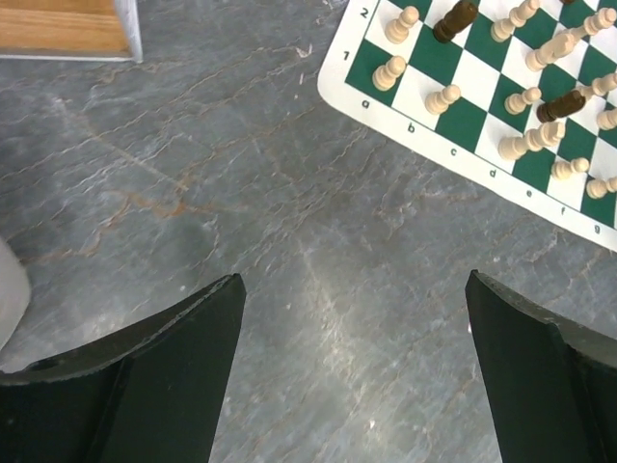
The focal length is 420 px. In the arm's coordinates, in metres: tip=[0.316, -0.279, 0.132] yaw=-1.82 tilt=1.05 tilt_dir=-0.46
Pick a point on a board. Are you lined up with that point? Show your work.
Board: at (477, 63)
Spot straight below the gripper: (290, 285)
Offset right in the image: about 0.140 m
Offset up in the image: about 0.172 m
Image right, in the arm's axes = (cos(yaw), sin(yaw)) = (cos(-1.82), sin(-1.82)) = (-0.247, -0.969)
Image up, in the arm's axes = (-sin(yaw), cos(yaw)) = (0.969, -0.247)
Move = offset right * image right + offset up * image up = 0.140 * (-0.247, -0.969) + 0.172 * (0.969, -0.247) = (0.132, -0.178) m
Target = tip + move = (0.316, -0.279) + (0.132, -0.178) = (0.448, -0.457) m
Length of the move = sqrt(0.132^2 + (-0.178)^2) = 0.222 m
Lined up (within 0.02 m)? 0.222 >= 0.02, so no
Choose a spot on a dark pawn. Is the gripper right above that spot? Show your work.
Dark pawn: at (565, 105)
Spot straight below the gripper: (290, 285)
Offset right in the image: about 0.201 m
Offset up in the image: about 0.137 m
Image right, in the arm's axes = (cos(yaw), sin(yaw)) = (cos(-1.82), sin(-1.82)) = (-0.247, -0.969)
Image up, in the arm's axes = (-sin(yaw), cos(yaw)) = (0.969, -0.247)
Move = offset right * image right + offset up * image up = 0.201 * (-0.247, -0.969) + 0.137 * (0.969, -0.247) = (0.083, -0.229) m
Target = tip + move = (0.316, -0.279) + (0.083, -0.229) = (0.399, -0.508) m
Length of the move = sqrt(0.083^2 + (-0.229)^2) = 0.244 m
Lined up (within 0.02 m)? 0.244 >= 0.02, so no
